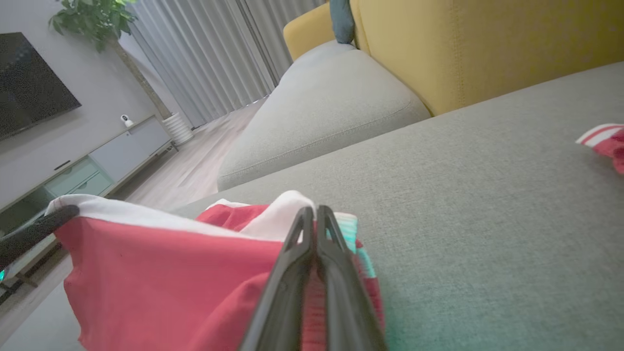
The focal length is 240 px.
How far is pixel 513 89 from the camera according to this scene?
0.396 m

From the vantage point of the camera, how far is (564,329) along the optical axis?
107mm

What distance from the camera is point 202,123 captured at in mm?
3921

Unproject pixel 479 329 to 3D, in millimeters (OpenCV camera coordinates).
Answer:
(87, 70, 122)

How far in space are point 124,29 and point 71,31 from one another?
49.9 cm

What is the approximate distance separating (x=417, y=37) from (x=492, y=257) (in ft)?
1.660

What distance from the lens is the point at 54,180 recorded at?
1692mm

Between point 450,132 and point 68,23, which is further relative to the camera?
point 68,23

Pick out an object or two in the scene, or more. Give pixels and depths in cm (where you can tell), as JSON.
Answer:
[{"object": "red fabric", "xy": [161, 273]}, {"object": "TV cabinet", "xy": [92, 170], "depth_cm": 196.9}]

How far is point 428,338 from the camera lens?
0.128 meters

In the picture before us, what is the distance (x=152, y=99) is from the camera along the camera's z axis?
2.992 metres

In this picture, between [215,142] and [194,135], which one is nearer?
[215,142]

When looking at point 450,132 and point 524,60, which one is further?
point 524,60

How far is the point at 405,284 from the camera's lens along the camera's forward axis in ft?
0.506

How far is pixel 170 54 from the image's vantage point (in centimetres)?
334.1

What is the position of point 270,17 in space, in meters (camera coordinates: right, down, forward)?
(-0.541, -2.304, 3.063)

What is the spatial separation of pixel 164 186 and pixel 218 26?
2.440 meters

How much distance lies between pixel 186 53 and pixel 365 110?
383.6cm
